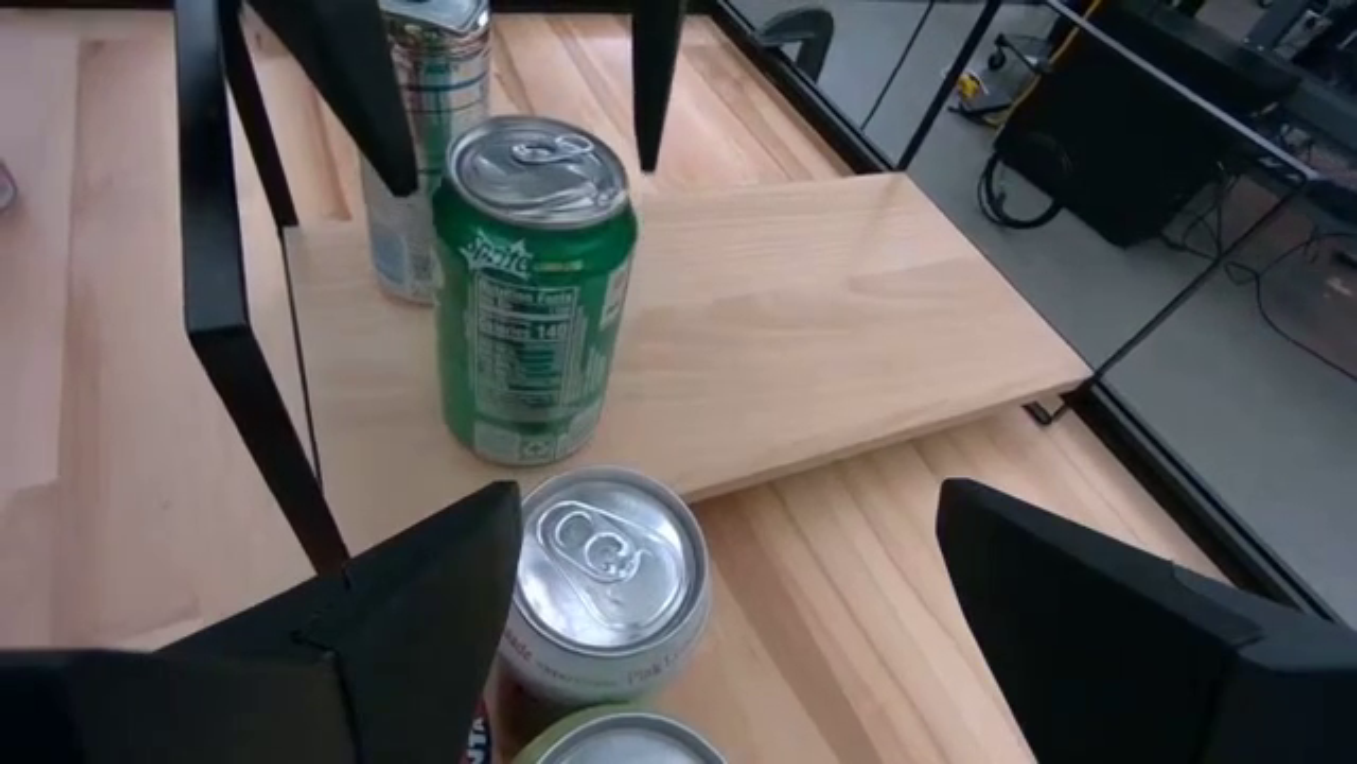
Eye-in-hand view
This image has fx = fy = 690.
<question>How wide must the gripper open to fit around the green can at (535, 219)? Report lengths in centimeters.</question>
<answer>about 6.1 cm</answer>
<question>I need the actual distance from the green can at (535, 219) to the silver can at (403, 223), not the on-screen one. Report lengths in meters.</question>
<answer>about 0.124 m</answer>
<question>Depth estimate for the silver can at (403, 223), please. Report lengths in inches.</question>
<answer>about 11.4 in</answer>
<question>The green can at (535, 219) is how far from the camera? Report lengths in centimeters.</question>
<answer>about 19.3 cm</answer>
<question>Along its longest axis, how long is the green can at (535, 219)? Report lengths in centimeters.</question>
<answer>about 12.8 cm</answer>
